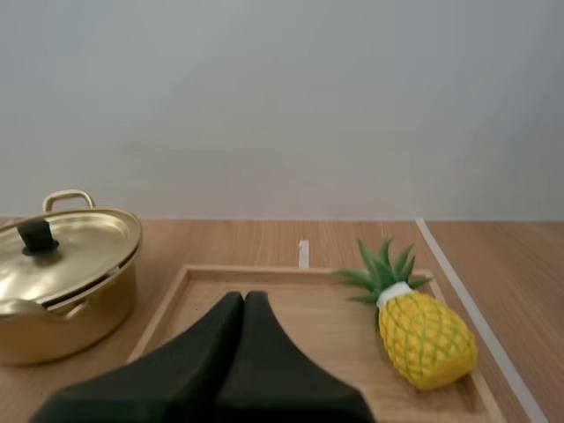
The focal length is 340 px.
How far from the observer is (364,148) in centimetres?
44.2

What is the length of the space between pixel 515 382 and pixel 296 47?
1.316 feet

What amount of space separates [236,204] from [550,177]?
42.4cm

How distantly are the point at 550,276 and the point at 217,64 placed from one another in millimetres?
489

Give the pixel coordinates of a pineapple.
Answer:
[425, 338]

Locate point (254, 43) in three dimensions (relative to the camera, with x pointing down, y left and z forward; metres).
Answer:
(-0.203, 0.035, 0.401)

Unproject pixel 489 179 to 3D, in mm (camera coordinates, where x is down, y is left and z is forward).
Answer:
(-48, -274, 452)

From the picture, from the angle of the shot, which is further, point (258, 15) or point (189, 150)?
point (189, 150)

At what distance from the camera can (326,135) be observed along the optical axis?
437 mm

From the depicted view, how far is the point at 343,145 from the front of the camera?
441mm

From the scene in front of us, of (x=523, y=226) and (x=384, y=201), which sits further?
(x=523, y=226)

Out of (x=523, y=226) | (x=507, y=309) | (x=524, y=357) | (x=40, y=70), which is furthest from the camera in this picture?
(x=523, y=226)

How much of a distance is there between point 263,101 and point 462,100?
0.242 m

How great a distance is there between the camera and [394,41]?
0.390 m

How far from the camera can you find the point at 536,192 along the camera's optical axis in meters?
0.461

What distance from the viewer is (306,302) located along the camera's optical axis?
0.368 metres

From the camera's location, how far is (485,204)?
1.542 ft

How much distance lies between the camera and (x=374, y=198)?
0.474 metres
